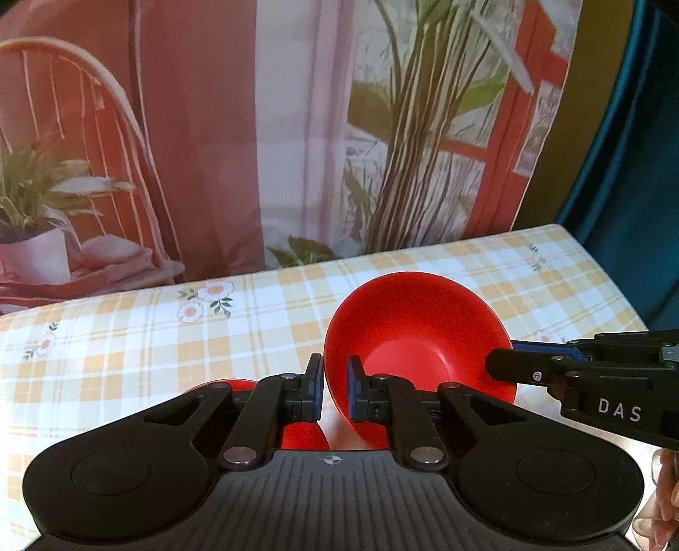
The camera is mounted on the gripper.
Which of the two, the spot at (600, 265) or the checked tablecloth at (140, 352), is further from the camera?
spot at (600, 265)
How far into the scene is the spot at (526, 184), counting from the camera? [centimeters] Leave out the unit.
41.0
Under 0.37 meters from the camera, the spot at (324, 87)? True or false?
True
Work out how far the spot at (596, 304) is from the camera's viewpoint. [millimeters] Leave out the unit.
333
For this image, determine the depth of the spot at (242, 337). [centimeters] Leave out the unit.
27.8
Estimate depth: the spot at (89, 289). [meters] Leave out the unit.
0.352
